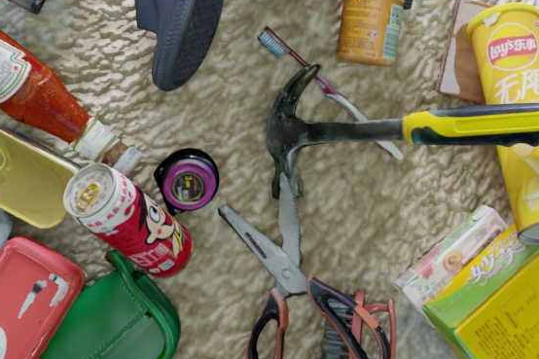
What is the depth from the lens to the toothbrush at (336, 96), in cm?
86.7
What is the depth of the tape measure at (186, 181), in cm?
83.3
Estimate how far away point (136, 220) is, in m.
0.751
